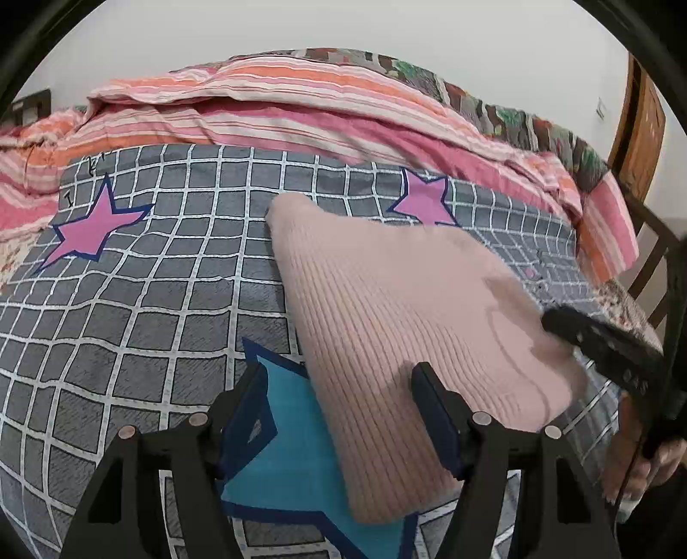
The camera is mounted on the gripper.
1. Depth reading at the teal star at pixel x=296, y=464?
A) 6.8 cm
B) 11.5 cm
B
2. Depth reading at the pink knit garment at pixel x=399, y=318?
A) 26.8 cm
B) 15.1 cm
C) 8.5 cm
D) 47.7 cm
B
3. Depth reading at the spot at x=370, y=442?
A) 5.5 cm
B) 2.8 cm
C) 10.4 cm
C
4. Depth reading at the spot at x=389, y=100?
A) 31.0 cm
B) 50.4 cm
A
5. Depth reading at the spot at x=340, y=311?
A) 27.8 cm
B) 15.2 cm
B
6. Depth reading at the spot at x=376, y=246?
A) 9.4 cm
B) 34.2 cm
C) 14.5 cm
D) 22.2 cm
D
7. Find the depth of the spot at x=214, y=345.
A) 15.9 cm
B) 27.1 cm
A
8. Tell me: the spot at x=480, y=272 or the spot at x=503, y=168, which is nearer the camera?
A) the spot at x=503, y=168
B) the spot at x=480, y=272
B
